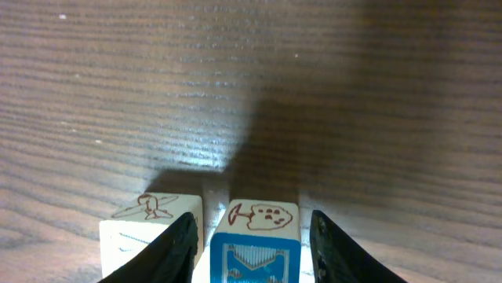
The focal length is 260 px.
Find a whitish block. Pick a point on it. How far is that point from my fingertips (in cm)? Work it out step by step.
Where the fingertips would meet: at (248, 234), depth ≈ 9.5 cm
Whitish block: at (255, 240), depth ≈ 8.1 cm
Forward = object depth - fingertip depth = 8.1 - 9.5 = -1.4 cm
Right of the fingertips ≈ 0.2 cm
Down from the fingertips ≈ -0.3 cm
Straight-line distance = √(forward² + right² + down²) = √((-1.4)² + 0.2² + (-0.3)²) = 1.4 cm
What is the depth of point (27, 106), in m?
0.12
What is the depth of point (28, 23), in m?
0.12
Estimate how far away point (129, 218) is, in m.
0.09
